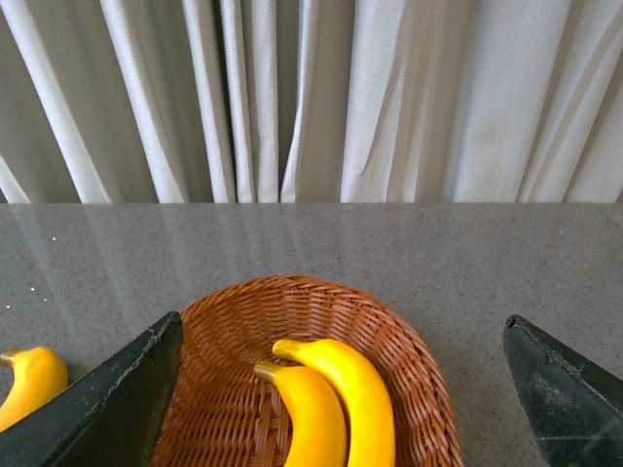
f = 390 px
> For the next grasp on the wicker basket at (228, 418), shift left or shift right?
Left.
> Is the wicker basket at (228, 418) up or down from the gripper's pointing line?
Down.
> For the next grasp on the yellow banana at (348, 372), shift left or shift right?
Right.
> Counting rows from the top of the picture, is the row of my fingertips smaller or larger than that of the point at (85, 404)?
Smaller.
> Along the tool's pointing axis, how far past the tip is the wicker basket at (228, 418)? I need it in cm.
12.8 cm.
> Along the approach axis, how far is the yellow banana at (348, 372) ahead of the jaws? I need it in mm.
144 mm.
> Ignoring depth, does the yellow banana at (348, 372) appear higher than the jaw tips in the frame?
No.
